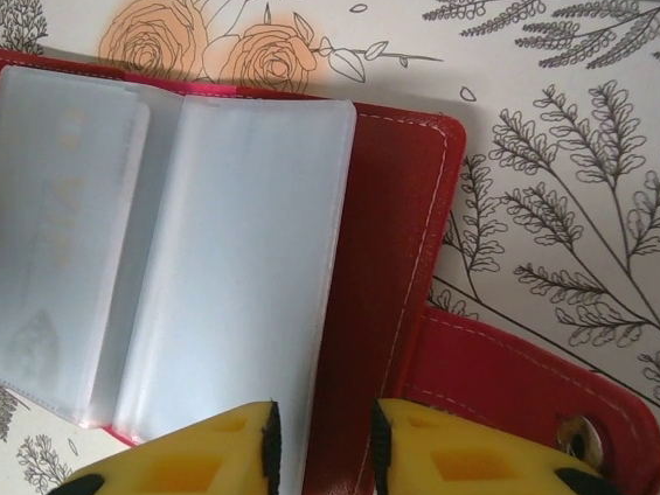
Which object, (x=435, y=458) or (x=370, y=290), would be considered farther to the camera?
(x=370, y=290)

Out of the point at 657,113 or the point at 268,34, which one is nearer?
the point at 657,113

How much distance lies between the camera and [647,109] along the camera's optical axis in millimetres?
93

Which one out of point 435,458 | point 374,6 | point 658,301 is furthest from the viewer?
point 374,6

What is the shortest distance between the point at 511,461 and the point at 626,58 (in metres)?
0.08

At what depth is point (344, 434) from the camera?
10.7 cm

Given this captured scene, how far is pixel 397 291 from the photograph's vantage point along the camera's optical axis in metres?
0.10

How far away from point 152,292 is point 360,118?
0.07 metres

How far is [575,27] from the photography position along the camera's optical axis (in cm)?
9.8

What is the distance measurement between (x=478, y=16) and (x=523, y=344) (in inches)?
2.93

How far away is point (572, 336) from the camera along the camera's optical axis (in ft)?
0.32

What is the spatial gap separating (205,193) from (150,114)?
0.095ft

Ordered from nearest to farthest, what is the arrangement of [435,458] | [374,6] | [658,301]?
[435,458]
[658,301]
[374,6]

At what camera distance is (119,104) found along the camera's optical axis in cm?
12.4

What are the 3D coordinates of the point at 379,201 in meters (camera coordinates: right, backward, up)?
(0.011, -0.106, 0.011)

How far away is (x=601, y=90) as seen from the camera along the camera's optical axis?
0.10 m

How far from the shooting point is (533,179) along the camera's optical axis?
0.10 metres

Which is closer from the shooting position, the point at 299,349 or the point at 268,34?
the point at 299,349

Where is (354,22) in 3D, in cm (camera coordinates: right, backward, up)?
(0.6, -11.4, 5.7)

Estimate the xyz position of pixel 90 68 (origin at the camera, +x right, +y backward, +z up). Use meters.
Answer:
(-0.076, -0.141, 0.057)

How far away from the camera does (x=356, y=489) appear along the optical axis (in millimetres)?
107

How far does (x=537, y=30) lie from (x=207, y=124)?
0.08 m

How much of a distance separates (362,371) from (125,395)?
6.8 centimetres
